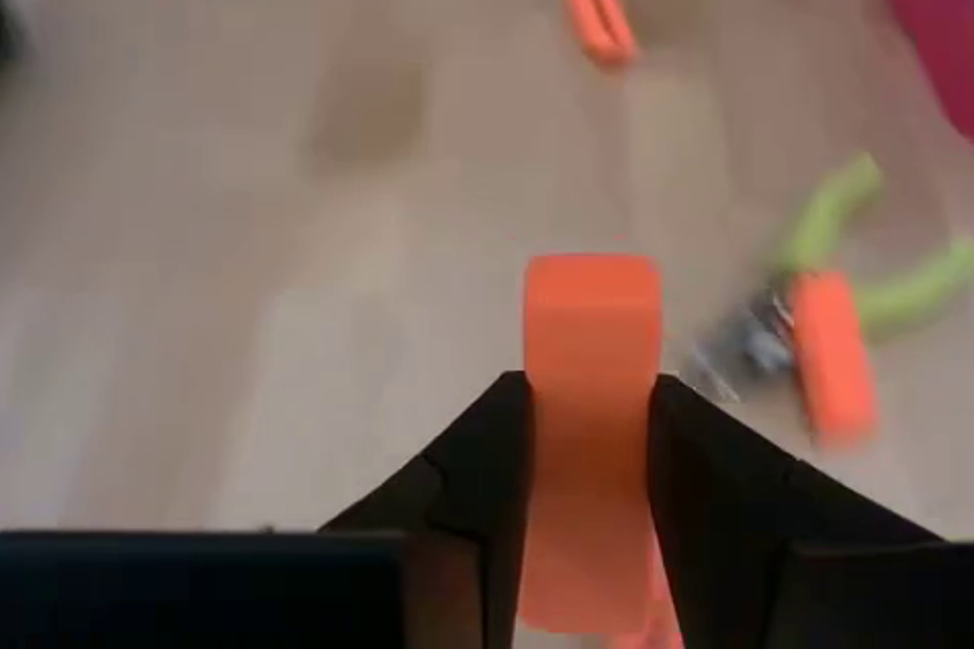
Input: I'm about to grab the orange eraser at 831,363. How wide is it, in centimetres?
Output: I'd put it at 2.4 cm.
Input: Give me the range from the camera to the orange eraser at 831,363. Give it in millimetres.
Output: About 234 mm from the camera.
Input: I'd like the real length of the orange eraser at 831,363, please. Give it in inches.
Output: It's about 2.4 in long.
